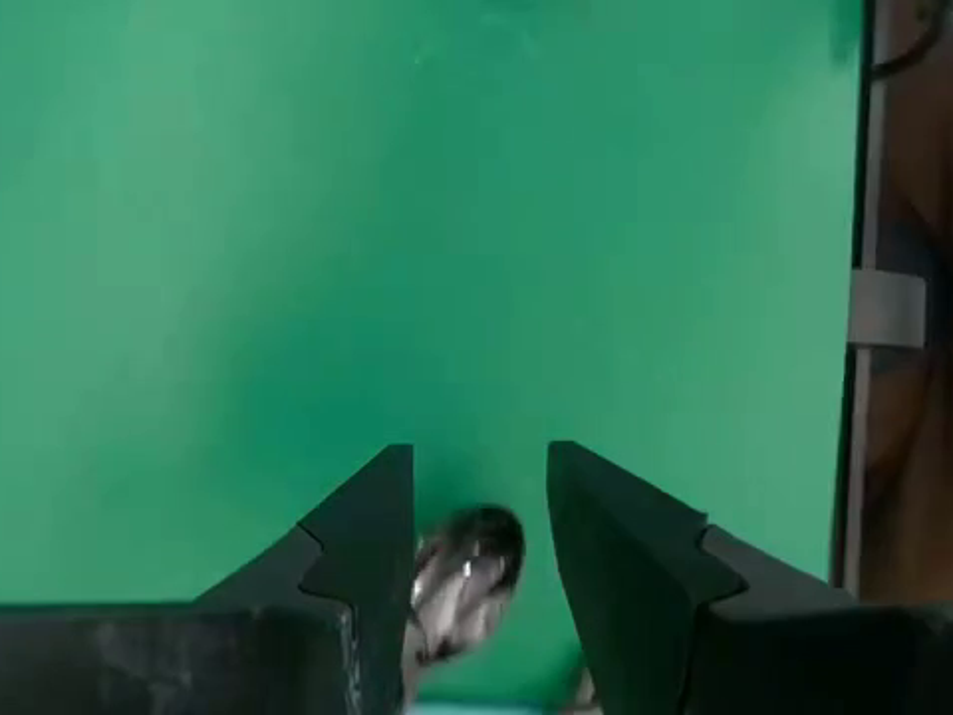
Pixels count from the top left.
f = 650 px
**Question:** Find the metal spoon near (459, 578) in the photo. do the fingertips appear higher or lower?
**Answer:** Higher.

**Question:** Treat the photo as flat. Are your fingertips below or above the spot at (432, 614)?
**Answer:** Above.

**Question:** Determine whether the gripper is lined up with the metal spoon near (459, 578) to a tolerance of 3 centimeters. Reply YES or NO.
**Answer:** NO.

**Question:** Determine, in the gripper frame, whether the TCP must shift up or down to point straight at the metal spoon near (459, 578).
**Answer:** Down.

